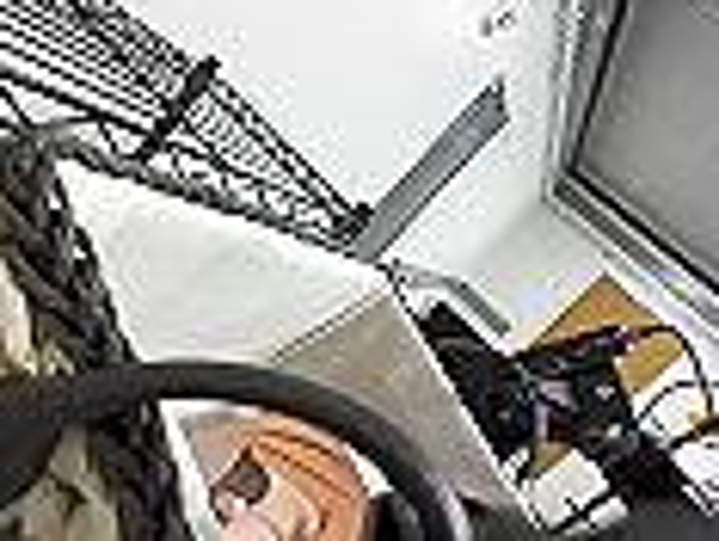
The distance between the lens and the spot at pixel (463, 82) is 1.620m.
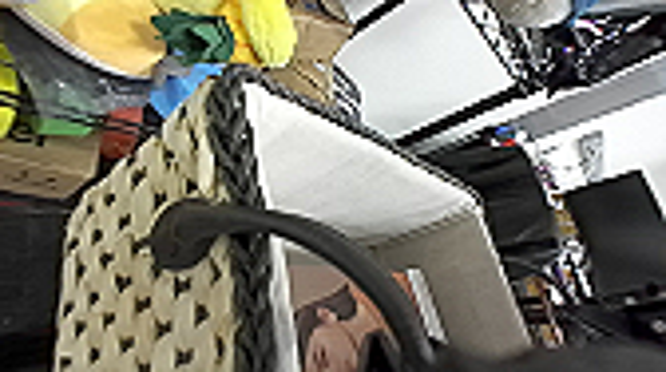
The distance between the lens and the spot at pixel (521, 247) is 1.289m.
